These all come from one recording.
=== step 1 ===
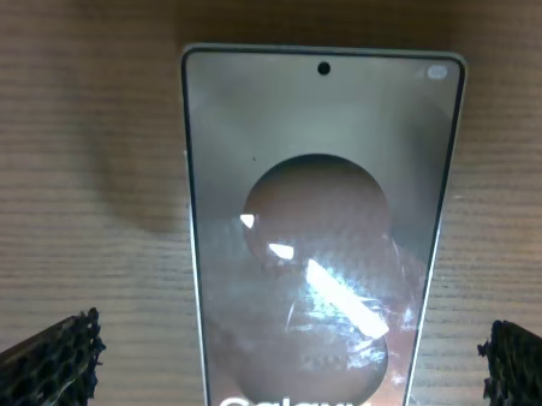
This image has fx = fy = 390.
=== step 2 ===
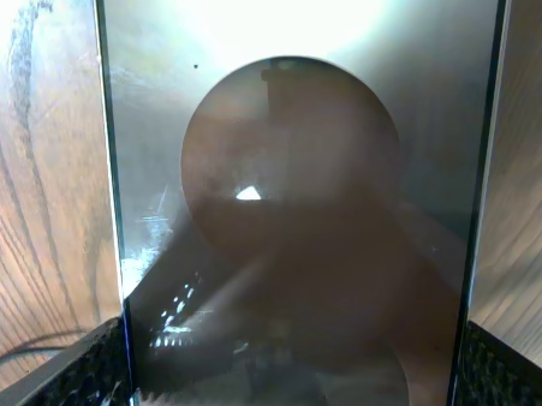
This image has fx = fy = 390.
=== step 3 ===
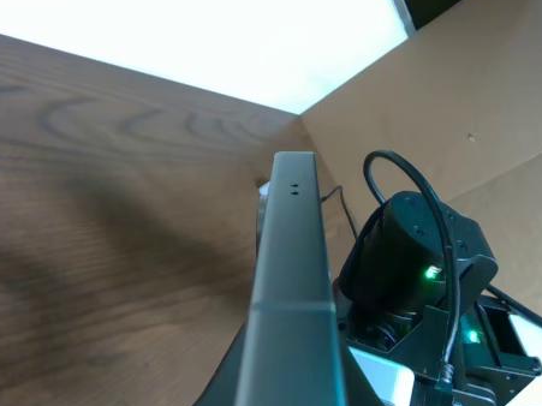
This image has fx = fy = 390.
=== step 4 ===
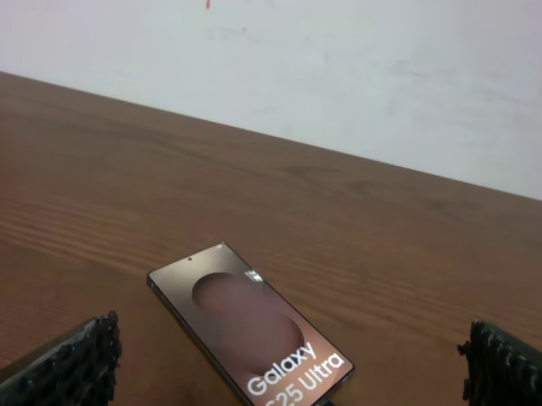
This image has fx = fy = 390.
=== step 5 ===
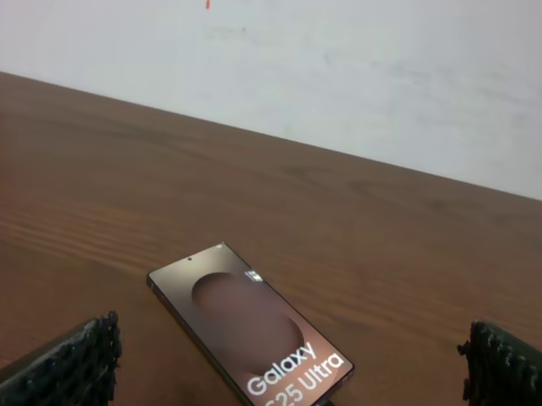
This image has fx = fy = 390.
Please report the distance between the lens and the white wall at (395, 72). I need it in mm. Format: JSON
{"estimate_mm": 542}

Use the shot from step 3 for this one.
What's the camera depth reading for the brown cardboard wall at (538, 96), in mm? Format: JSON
{"estimate_mm": 857}

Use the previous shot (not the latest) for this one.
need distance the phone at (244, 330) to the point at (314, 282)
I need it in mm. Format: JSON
{"estimate_mm": 91}

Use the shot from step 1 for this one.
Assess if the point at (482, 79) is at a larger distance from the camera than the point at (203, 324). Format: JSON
{"estimate": false}

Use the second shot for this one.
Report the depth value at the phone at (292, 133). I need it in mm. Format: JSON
{"estimate_mm": 79}

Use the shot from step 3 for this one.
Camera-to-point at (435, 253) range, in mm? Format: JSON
{"estimate_mm": 190}

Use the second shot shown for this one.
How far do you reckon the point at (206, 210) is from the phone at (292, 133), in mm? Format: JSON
{"estimate_mm": 25}

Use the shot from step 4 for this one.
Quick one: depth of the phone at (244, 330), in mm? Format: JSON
{"estimate_mm": 290}

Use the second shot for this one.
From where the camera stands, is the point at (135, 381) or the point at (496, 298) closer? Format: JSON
{"estimate": "point at (135, 381)"}

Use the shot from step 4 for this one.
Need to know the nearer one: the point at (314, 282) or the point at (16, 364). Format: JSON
{"estimate": "point at (16, 364)"}

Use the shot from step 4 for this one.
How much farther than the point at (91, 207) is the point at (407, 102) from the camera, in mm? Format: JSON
{"estimate_mm": 168}

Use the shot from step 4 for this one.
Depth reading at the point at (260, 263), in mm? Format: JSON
{"estimate_mm": 364}

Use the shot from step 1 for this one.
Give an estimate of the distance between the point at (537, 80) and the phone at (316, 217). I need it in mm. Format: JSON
{"estimate_mm": 79}

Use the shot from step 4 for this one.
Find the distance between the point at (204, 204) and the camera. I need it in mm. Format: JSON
{"estimate_mm": 427}

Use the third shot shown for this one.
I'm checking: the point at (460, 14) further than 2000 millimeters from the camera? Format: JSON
{"estimate": false}

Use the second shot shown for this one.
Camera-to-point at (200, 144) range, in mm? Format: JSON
{"estimate_mm": 81}

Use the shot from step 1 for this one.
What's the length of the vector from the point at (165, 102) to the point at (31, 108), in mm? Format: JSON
{"estimate_mm": 39}

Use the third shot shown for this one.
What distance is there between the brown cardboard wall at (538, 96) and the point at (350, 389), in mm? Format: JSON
{"estimate_mm": 1039}

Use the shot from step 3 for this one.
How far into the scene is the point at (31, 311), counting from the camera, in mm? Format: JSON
{"estimate_mm": 319}

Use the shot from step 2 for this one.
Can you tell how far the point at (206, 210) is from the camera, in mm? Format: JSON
{"estimate_mm": 85}

